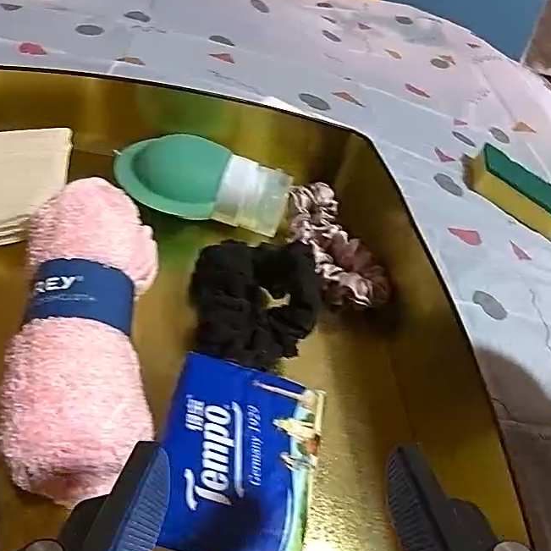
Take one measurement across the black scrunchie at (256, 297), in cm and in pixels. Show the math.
Real size ~ 5.2 cm
Edges: (195, 303), (320, 307)
Apparent size = sqrt((320 - 195)**2 + (307 - 303)**2) = 125 px
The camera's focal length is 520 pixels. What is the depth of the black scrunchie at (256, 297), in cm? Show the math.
Distance = focal length * real size / apparent size = 520 * 5.2 / 125 = 21.6 cm
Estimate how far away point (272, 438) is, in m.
0.169
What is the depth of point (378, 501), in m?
0.202
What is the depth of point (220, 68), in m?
0.439
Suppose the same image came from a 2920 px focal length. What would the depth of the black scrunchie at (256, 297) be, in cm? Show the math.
Distance = focal length * real size / apparent size = 2920 * 5.2 / 125 = 121.5 cm
